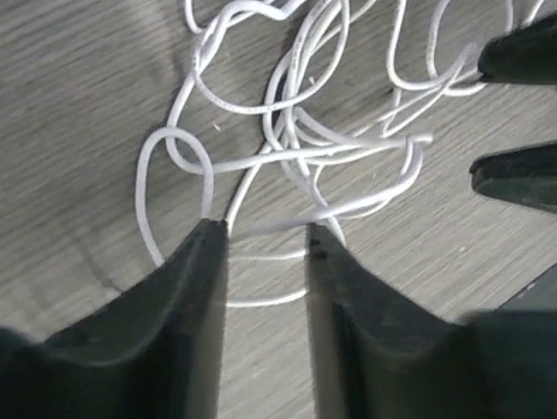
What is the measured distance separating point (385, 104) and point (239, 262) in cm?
7.5

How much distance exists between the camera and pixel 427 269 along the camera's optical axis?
250 mm

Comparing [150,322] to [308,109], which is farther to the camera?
[308,109]

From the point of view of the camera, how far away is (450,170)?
227 mm

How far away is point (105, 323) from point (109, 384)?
0.121 ft

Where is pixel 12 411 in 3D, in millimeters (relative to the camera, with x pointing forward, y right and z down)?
(35, -17, 12)

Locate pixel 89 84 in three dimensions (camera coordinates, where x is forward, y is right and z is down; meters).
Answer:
(0.141, -0.049, -0.032)

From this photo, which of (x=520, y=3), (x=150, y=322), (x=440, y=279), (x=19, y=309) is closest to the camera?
(x=150, y=322)

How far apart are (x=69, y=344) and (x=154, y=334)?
11 millimetres

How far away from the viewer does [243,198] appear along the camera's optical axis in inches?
7.17

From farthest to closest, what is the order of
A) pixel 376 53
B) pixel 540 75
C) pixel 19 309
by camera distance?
pixel 376 53 > pixel 19 309 > pixel 540 75

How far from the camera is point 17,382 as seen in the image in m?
0.036

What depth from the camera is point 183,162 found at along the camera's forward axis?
0.542 ft

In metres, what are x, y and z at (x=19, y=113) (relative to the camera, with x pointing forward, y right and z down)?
(0.137, -0.065, -0.024)

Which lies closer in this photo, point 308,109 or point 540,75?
point 540,75

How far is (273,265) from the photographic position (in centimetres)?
20.3

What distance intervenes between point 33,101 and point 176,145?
0.041m

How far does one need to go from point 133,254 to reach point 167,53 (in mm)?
63

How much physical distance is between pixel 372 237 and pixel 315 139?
0.056m

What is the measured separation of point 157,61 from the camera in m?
0.148

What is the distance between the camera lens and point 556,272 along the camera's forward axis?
0.310 m

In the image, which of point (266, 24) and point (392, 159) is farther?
point (392, 159)

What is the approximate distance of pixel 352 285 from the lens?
3.88 inches
